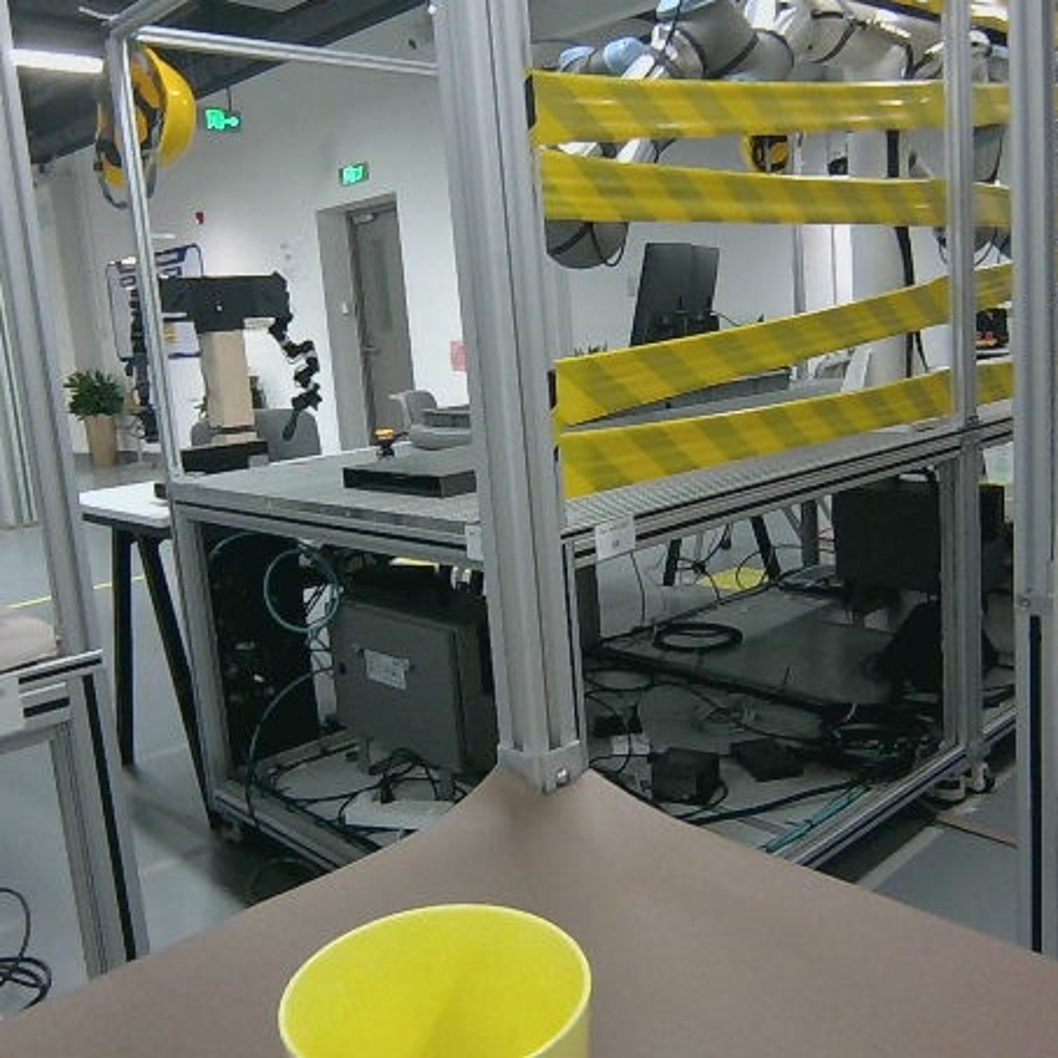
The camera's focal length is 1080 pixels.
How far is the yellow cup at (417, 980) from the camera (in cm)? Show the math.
True size ~ 7.6 cm
Edges: (293, 980), (589, 980)
Size in the image = 589 - 293 = 296 px
Depth = focal length * true size / size in the image = 1080 * 7.6 / 296 = 27.7 cm
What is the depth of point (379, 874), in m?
0.500
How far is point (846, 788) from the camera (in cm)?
220.5
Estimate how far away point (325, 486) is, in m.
2.045
